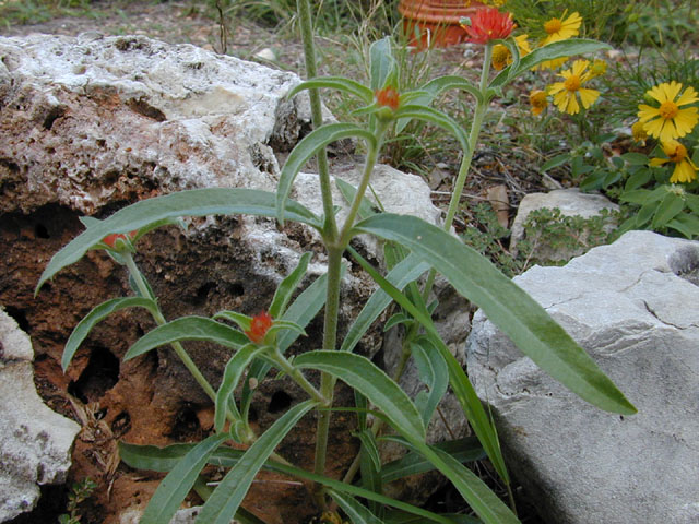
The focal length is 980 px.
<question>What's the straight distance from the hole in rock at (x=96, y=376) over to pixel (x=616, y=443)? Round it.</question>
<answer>0.29 m</answer>
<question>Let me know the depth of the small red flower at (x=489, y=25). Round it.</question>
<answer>0.49 m</answer>
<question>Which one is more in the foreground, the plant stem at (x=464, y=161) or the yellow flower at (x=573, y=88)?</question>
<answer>The plant stem</answer>
